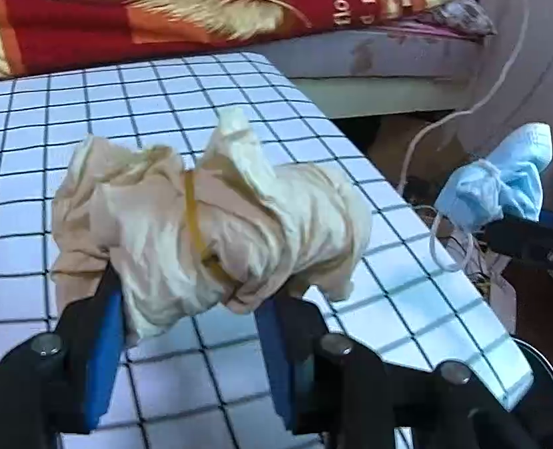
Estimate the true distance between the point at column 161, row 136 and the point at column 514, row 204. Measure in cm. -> Approximately 31.8 cm.
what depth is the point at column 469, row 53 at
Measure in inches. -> About 34.5 in.
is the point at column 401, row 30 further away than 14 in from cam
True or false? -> True
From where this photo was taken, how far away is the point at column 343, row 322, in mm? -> It's about 270 mm away.
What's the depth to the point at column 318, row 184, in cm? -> Roughly 11.5 cm from the viewpoint.
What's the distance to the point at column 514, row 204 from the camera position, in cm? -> Estimated at 16.4 cm.
